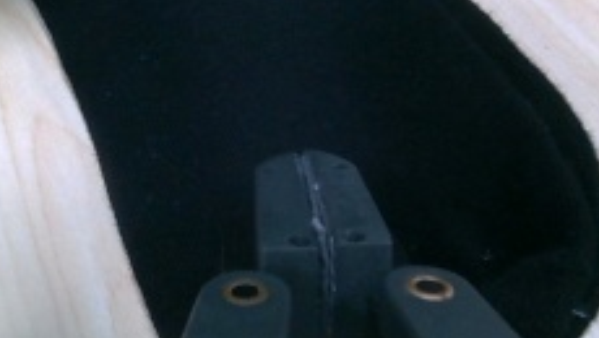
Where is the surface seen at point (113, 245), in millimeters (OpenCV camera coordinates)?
(-37, 15, 110)

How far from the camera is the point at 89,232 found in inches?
4.54

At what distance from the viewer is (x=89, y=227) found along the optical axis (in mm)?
115

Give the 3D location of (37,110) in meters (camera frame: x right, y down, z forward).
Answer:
(-0.062, -0.014, 0.128)

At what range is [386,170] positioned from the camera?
0.348 ft

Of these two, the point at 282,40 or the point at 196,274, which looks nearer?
the point at 196,274

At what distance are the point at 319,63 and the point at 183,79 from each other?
28 mm

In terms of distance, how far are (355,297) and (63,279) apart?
69 millimetres

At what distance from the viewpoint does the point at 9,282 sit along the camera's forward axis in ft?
0.365

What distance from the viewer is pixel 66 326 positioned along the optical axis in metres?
0.108

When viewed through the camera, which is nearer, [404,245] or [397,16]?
[404,245]

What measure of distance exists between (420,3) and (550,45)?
0.034m

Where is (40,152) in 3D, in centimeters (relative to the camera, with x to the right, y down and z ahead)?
(-5.9, -0.4, 12.3)

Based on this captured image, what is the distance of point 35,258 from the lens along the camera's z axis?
113mm

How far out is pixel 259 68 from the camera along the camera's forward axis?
0.116 m

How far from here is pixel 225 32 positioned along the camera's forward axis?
12.1 centimetres

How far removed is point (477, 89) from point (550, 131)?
0.015 meters

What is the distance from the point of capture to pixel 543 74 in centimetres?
12.8
